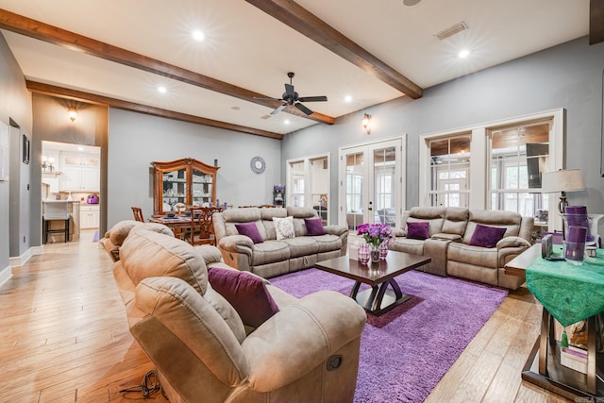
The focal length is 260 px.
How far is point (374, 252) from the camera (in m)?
2.797
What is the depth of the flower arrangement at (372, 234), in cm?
274.6
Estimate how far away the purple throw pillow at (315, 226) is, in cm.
452.3
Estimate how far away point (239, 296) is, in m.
1.235
